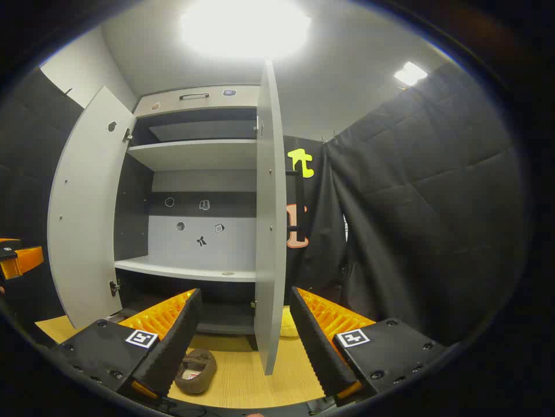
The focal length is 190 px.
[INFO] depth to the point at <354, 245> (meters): 1.099
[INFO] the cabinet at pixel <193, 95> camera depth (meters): 0.523
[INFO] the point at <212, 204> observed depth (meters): 0.747
